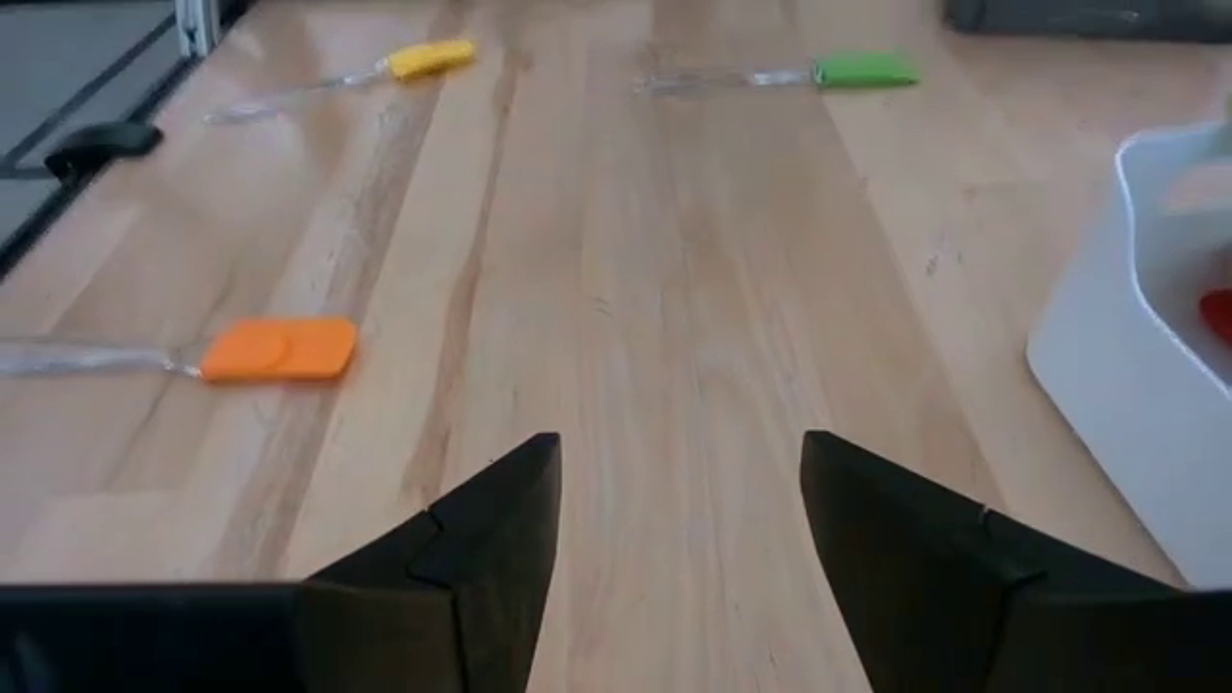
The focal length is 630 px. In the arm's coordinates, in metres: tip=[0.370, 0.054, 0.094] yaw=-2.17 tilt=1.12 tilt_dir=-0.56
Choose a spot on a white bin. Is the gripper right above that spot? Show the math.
White bin: pixel (1127, 355)
Spot straight below the gripper: (680, 646)
Gap right in the picture: about 0.138 m
Gap up in the picture: about 0.068 m
Picture right, in the arm's axes = (cos(yaw), sin(yaw)) = (cos(-2.17), sin(-2.17)) = (-0.564, -0.826)
Picture up, in the arm's axes = (-sin(yaw), cos(yaw)) = (0.826, -0.564)
Move = gap right * picture right + gap up * picture up = 0.138 * (-0.564, -0.826) + 0.068 * (0.826, -0.564) = (-0.022, -0.152) m
Target = tip + move = (0.370, 0.054) + (-0.022, -0.152) = (0.348, -0.098) m
Length of the move = sqrt((-0.022)^2 + (-0.152)^2) = 0.154 m
Lined up (within 0.02 m)? 0.154 >= 0.02, so no
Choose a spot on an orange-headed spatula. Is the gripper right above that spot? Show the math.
Orange-headed spatula: pixel (272, 347)
Spot straight below the gripper: (680, 646)
Gap right in the picture: about -0.157 m
Gap up in the picture: about 0.112 m
Picture right, in the arm's axes = (cos(yaw), sin(yaw)) = (cos(-2.17), sin(-2.17)) = (-0.564, -0.826)
Picture up, in the arm's axes = (-sin(yaw), cos(yaw)) = (0.826, -0.564)
Move = gap right * picture right + gap up * picture up = -0.157 * (-0.564, -0.826) + 0.112 * (0.826, -0.564) = (0.181, 0.067) m
Target = tip + move = (0.370, 0.054) + (0.181, 0.067) = (0.551, 0.121) m
Length of the move = sqrt(0.181^2 + 0.067^2) = 0.193 m
Lined up (within 0.02 m)? 0.193 >= 0.02, so no
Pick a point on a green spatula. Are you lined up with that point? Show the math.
Green spatula: pixel (844, 70)
Spot straight below the gripper: (680, 646)
Gap right in the picture: about 0.120 m
Gap up in the picture: about 0.325 m
Picture right, in the arm's axes = (cos(yaw), sin(yaw)) = (cos(-2.17), sin(-2.17)) = (-0.564, -0.826)
Picture up, in the arm's axes = (-sin(yaw), cos(yaw)) = (0.826, -0.564)
Move = gap right * picture right + gap up * picture up = 0.120 * (-0.564, -0.826) + 0.325 * (0.826, -0.564) = (0.201, -0.282) m
Target = tip + move = (0.370, 0.054) + (0.201, -0.282) = (0.571, -0.228) m
Length of the move = sqrt(0.201^2 + (-0.282)^2) = 0.346 m
Lined up (within 0.02 m)? 0.346 >= 0.02, so no
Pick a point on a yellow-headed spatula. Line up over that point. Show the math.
Yellow-headed spatula: pixel (426, 58)
Spot straight below the gripper: (680, 646)
Gap right in the picture: about -0.145 m
Gap up in the picture: about 0.360 m
Picture right, in the arm's axes = (cos(yaw), sin(yaw)) = (cos(-2.17), sin(-2.17)) = (-0.564, -0.826)
Picture up, in the arm's axes = (-sin(yaw), cos(yaw)) = (0.826, -0.564)
Move = gap right * picture right + gap up * picture up = -0.145 * (-0.564, -0.826) + 0.360 * (0.826, -0.564) = (0.379, -0.083) m
Target = tip + move = (0.370, 0.054) + (0.379, -0.083) = (0.749, -0.029) m
Length of the move = sqrt(0.379^2 + (-0.083)^2) = 0.388 m
Lined up before moving (within 0.02 m)? 0.388 >= 0.02, so no
